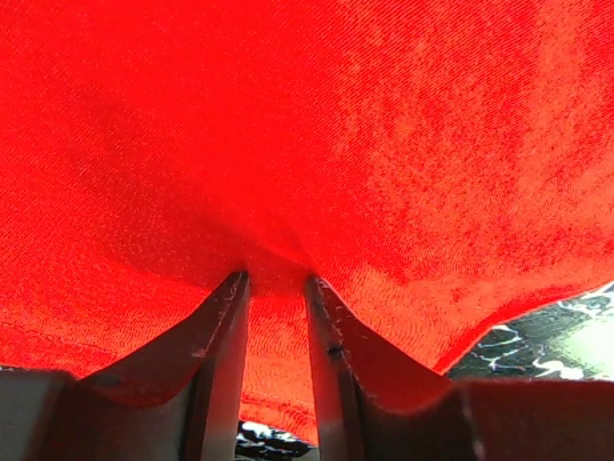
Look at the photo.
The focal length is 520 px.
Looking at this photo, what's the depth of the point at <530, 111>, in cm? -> 11.6 cm
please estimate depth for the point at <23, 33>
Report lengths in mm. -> 88 mm
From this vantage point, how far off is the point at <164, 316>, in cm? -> 15.7 cm
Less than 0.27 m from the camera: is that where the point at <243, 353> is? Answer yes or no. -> yes
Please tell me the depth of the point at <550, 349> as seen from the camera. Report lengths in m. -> 0.206 m
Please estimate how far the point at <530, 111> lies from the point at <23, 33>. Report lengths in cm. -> 10.3 cm
